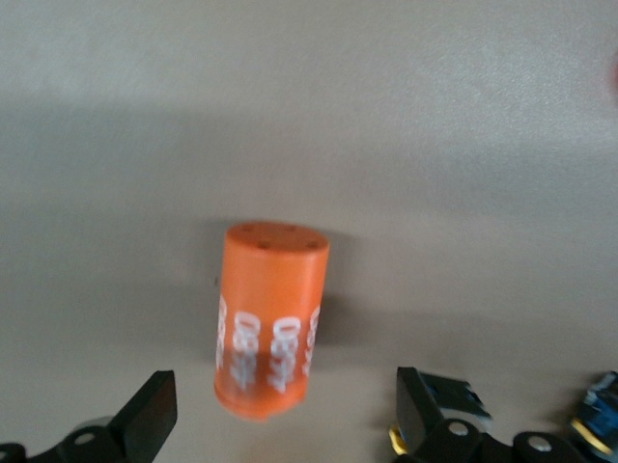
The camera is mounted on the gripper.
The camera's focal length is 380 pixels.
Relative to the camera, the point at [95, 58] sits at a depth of 0.16 m.
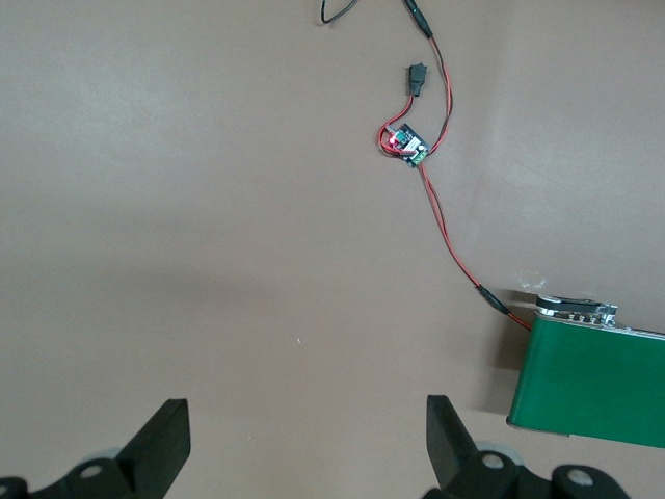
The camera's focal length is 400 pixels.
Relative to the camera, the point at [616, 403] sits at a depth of 0.52 m.
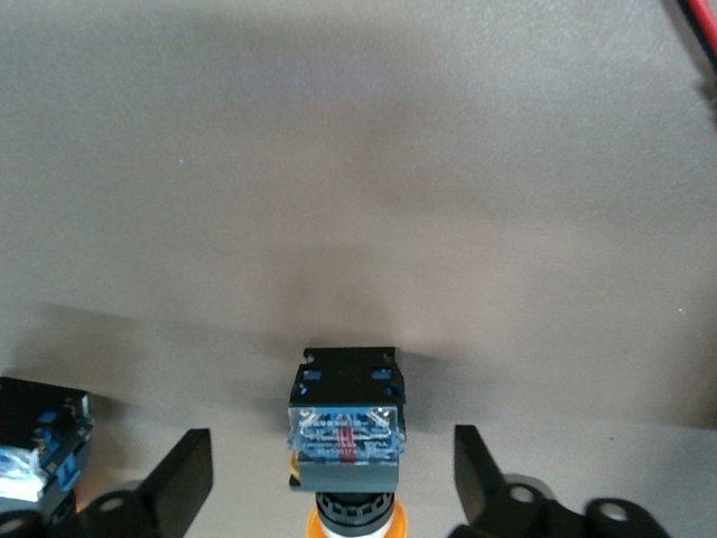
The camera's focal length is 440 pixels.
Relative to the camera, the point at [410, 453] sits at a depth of 0.18 m.
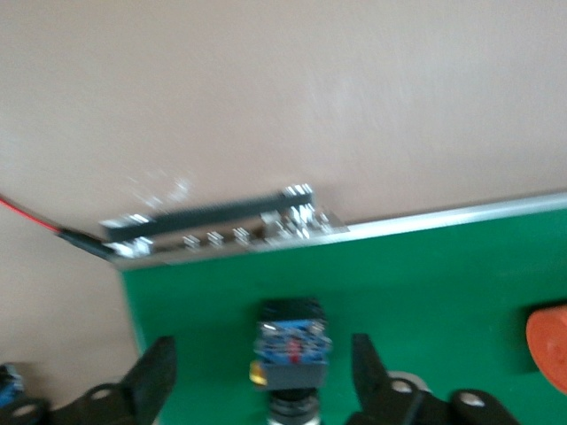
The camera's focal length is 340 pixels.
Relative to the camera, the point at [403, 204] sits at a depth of 0.26 m.
